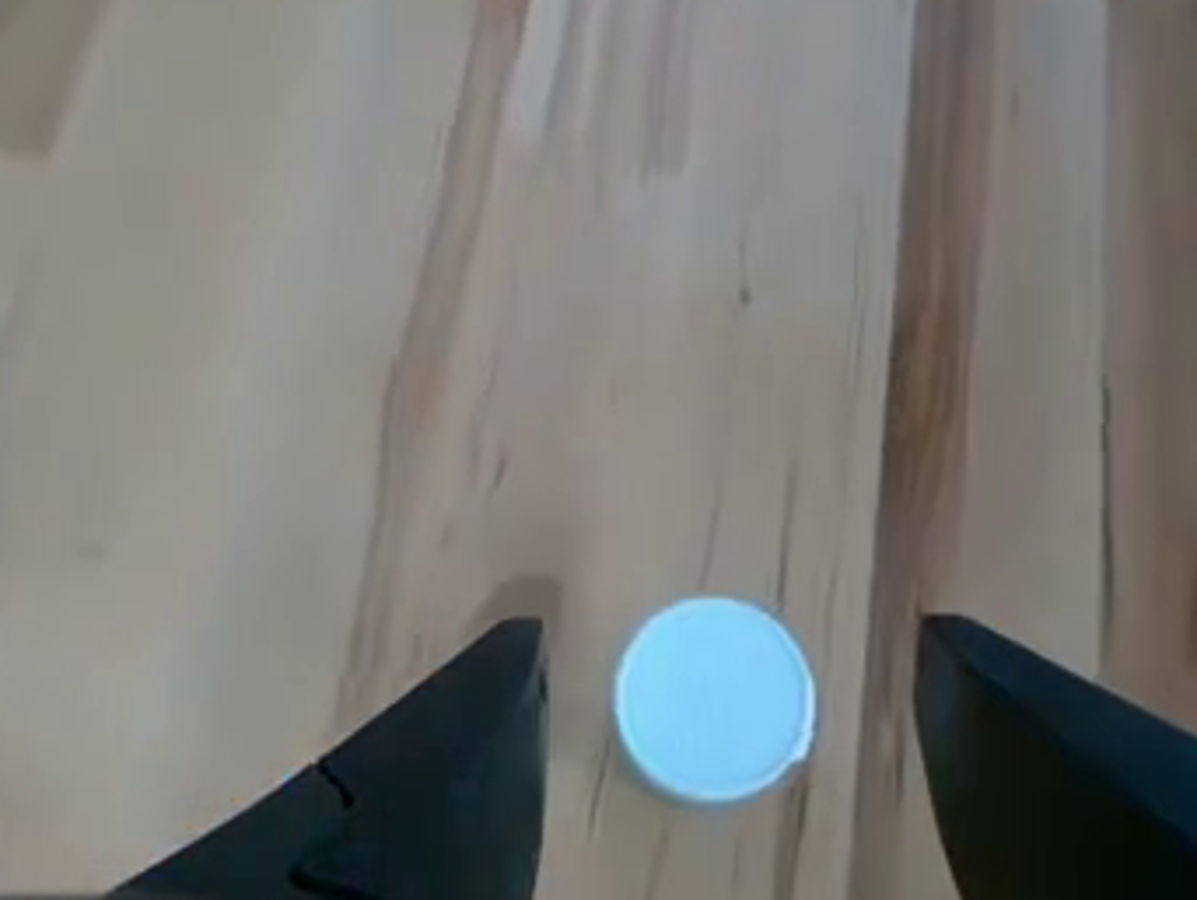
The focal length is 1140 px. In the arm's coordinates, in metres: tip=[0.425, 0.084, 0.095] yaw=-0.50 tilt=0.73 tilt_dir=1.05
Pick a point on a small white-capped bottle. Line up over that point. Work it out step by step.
Small white-capped bottle: pixel (715, 698)
Going straight down, the gripper lands at: (716, 725)
Offset right in the image ≈ -0.001 m
Offset up in the image ≈ 0.003 m
Image right, in the arm's axes = (cos(yaw), sin(yaw)) = (cos(-0.50), sin(-0.50)) = (0.878, -0.479)
Image up, in the arm's axes = (-sin(yaw), cos(yaw)) = (0.479, 0.878)
Move = offset right × image right + offset up × image up = -0.001 × (0.878, -0.479) + 0.003 × (0.479, 0.878) = (0.001, 0.003) m
Target = tip + move = (0.425, 0.084) + (0.001, 0.003) = (0.426, 0.087) m
Length of the move = √(0.001² + 0.003²) = 0.003 m
Lined up already (within 0.02 m)? 0.003 < 0.02, so yes
